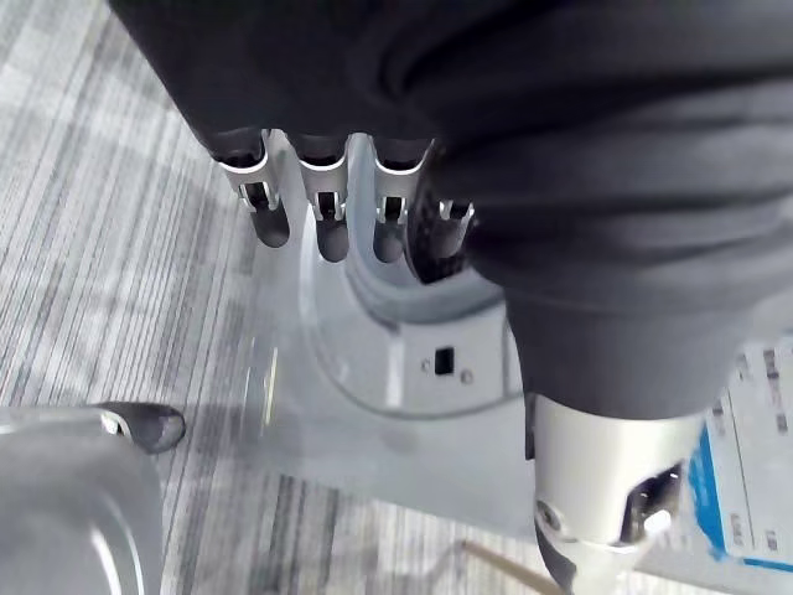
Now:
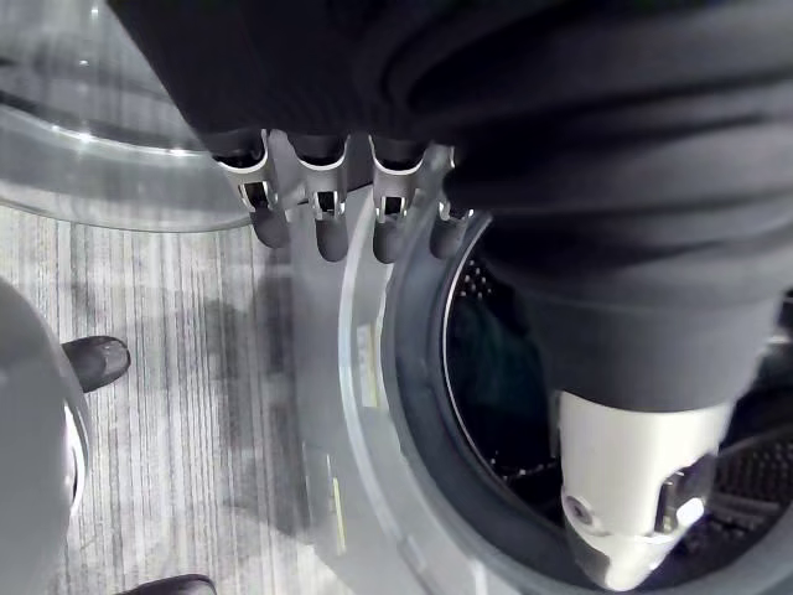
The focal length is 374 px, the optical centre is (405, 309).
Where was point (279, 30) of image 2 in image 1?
on the gripper
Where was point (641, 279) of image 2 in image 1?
on the gripper
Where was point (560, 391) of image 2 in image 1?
on the gripper
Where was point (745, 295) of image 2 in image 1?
on the gripper
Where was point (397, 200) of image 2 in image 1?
on the gripper
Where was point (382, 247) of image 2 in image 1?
on the gripper
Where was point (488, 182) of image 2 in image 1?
on the gripper
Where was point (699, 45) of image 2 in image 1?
on the gripper
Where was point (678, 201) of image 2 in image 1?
on the gripper
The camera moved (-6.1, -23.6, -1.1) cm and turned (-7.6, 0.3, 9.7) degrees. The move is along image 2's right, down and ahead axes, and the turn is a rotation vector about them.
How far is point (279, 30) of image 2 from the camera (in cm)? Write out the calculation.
Match in image 1: it moves with the camera, so can't triangulate
Depth ≈ 5.9 cm
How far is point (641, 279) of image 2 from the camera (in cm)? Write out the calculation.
Match in image 1: it moves with the camera, so can't triangulate
Depth ≈ 5.2 cm
